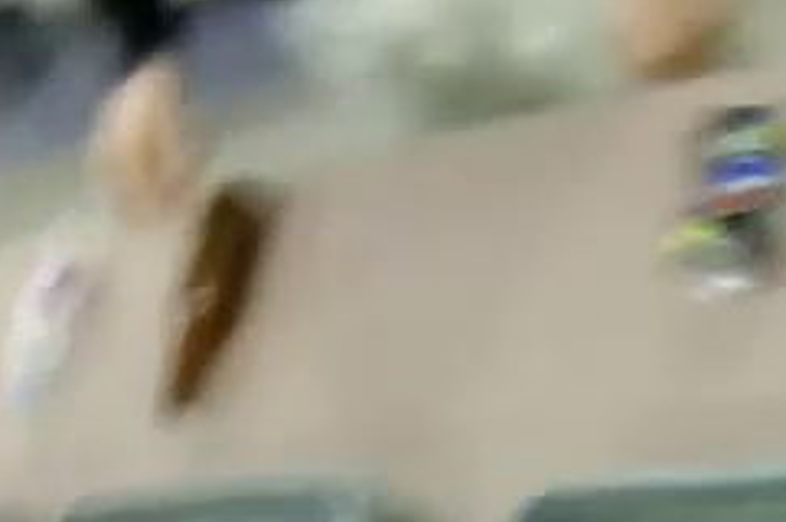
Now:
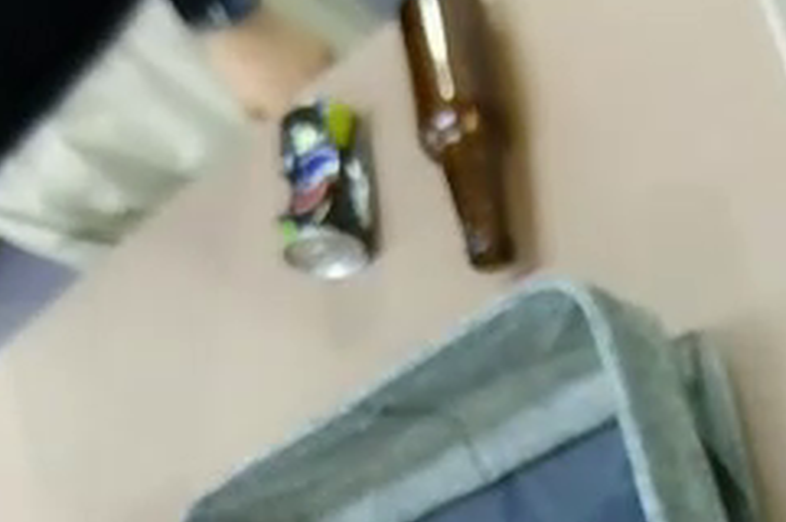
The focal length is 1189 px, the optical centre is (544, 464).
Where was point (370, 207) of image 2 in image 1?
[783, 233]
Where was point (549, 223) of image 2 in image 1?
out of view
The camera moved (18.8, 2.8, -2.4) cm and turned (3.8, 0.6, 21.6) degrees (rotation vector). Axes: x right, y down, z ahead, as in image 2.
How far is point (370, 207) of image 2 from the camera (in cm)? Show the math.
In image 1: (783, 233)
Lens distortion: small
With the camera's turn undone = (783, 233) rotated by (-3.8, -0.6, -21.6) degrees = (682, 244)
Parallax in x = 682 − 370 = 312 px
Pixels from centre = 682 − 544 = 138 px
Depth = (focal length × move right − pixels from centre × move ahead) / parallax = (1189 × 18.8 − 138 × (-2.4)) / 312 = (22353.2 − (-331.2)) / 312 = 22684.4 / 312 = 72.7 cm
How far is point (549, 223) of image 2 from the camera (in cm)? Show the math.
In image 1: out of view, so can't triangulate
Depth ≈ 63.0 cm
